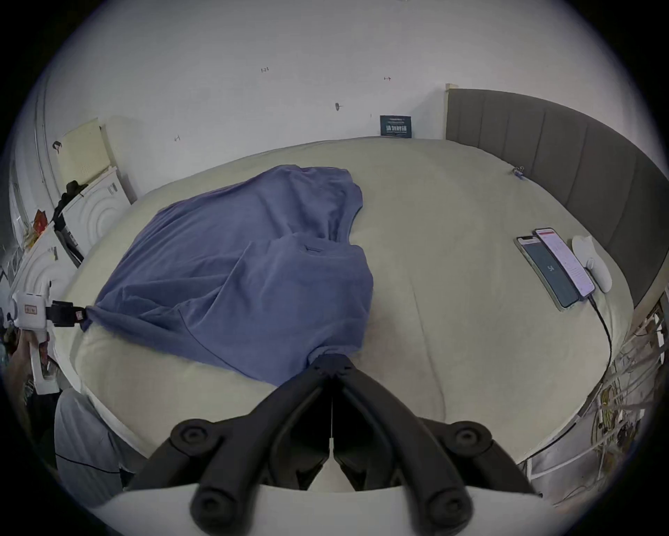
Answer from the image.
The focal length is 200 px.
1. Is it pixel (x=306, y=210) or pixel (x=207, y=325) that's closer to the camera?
Pixel (x=207, y=325).
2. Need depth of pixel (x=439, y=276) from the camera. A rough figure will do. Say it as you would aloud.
Two hundred five millimetres.
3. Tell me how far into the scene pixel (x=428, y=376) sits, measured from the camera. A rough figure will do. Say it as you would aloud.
One hundred forty-one millimetres.
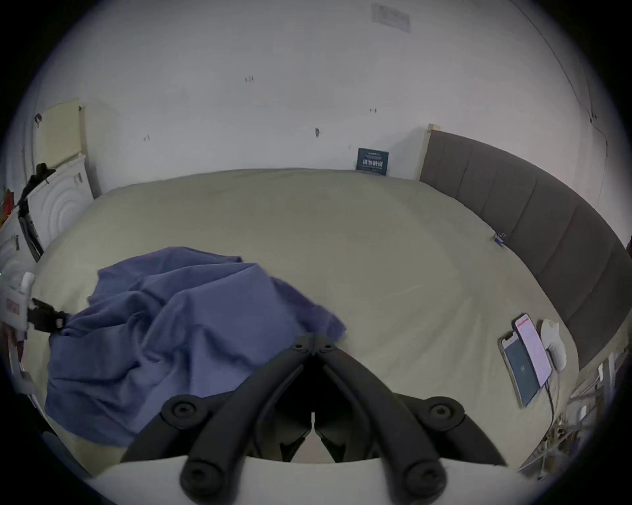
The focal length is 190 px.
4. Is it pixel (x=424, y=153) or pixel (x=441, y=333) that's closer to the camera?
Pixel (x=441, y=333).
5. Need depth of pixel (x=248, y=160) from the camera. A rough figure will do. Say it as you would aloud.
Eight hundred thirty-two millimetres.
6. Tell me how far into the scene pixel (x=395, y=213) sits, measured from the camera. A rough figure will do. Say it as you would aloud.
Four hundred eighty-one millimetres.
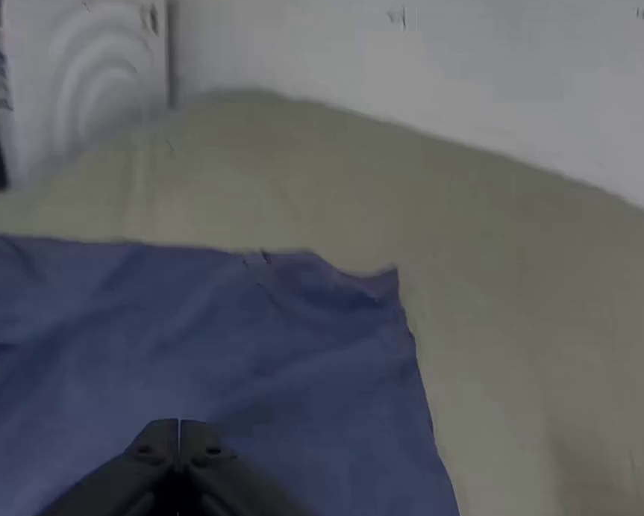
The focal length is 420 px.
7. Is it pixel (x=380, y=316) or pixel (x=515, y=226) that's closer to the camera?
Pixel (x=380, y=316).
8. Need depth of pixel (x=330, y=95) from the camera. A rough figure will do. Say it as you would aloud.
One thousand one hundred four millimetres.
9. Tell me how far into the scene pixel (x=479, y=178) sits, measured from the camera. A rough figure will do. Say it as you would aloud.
Eight hundred twenty-three millimetres.
